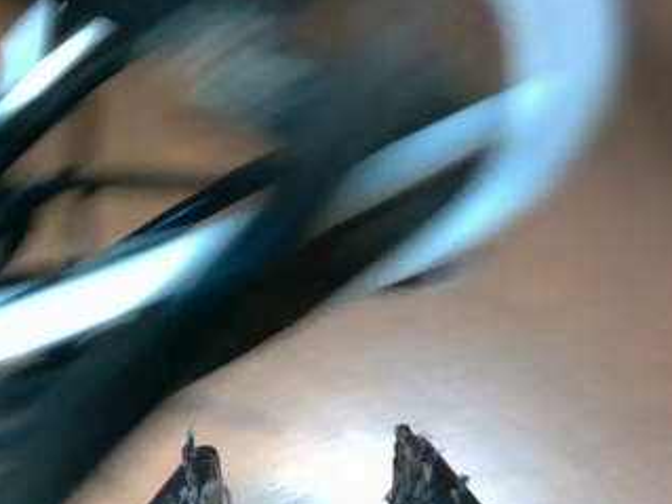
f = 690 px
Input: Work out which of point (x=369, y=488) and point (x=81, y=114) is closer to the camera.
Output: Point (x=369, y=488) is closer.
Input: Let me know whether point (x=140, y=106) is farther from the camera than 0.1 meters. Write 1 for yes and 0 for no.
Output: 1
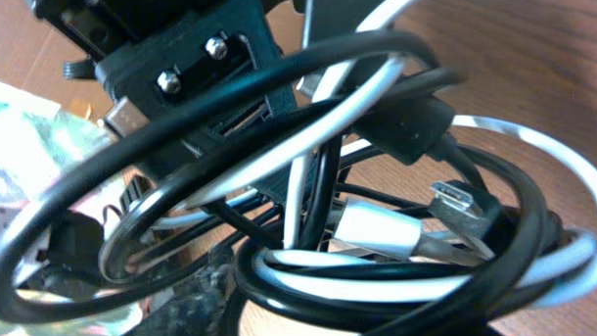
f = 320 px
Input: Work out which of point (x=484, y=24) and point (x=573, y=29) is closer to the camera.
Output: Point (x=573, y=29) is closer.
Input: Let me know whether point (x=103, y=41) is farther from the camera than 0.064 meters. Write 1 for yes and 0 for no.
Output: 1
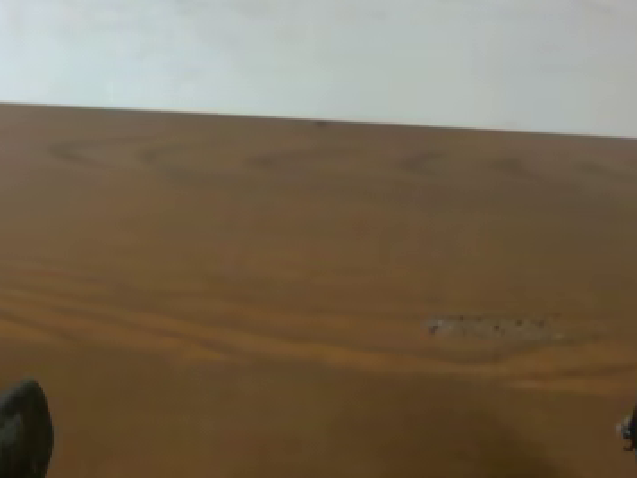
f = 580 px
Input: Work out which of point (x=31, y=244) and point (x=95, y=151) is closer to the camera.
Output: Point (x=31, y=244) is closer.
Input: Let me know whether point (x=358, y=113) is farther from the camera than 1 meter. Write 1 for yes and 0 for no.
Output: 0
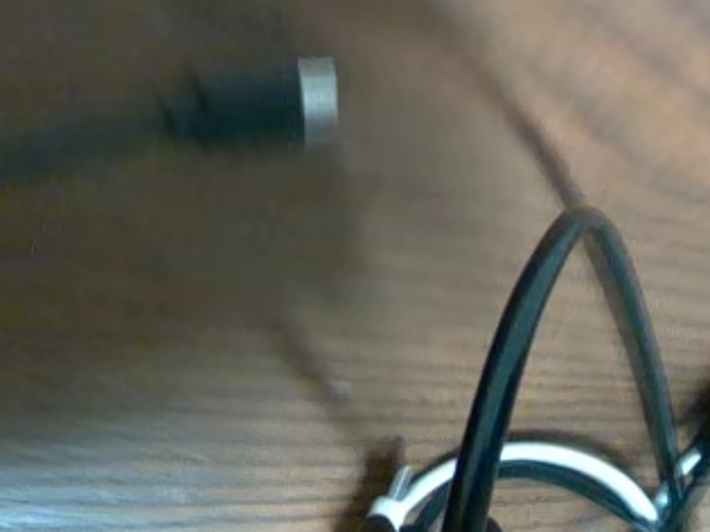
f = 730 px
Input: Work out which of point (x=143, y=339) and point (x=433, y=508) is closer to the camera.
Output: Point (x=143, y=339) is closer.
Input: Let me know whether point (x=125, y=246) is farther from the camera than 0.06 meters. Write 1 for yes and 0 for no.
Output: 1
